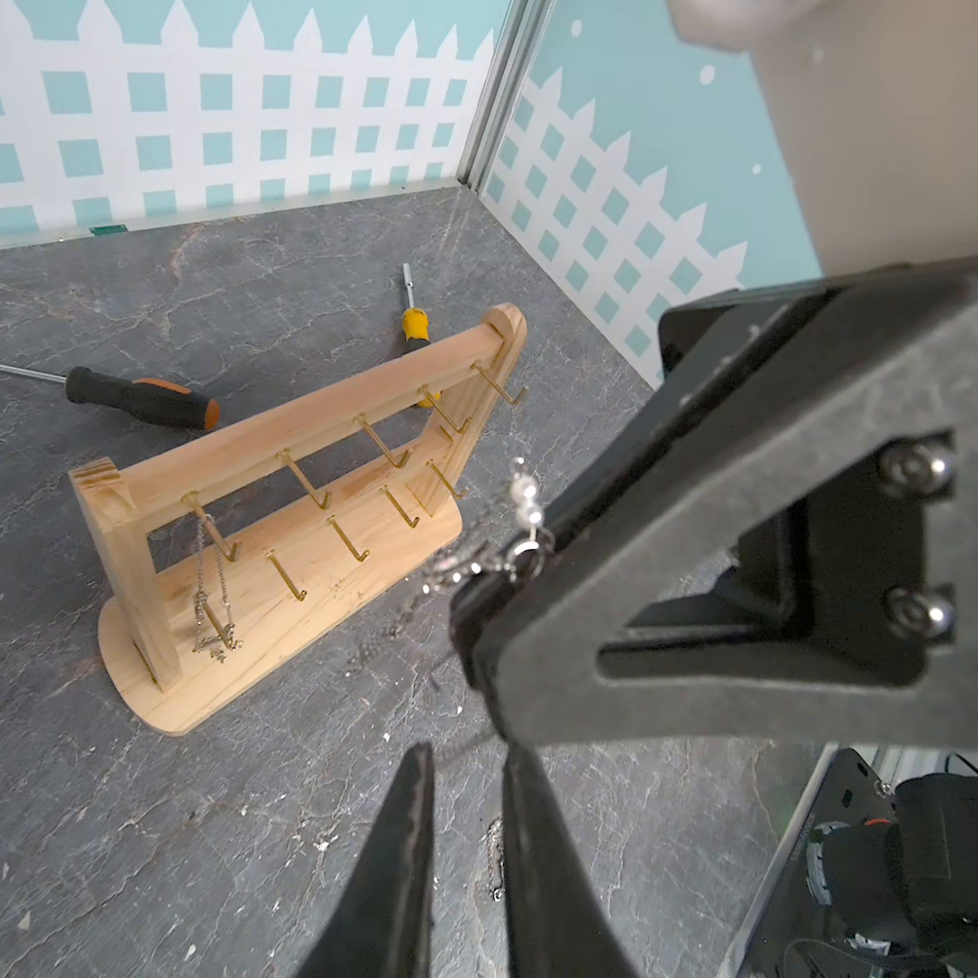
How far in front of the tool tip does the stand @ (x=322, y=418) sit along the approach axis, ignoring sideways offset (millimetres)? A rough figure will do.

163 mm

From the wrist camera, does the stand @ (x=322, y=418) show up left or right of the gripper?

Left

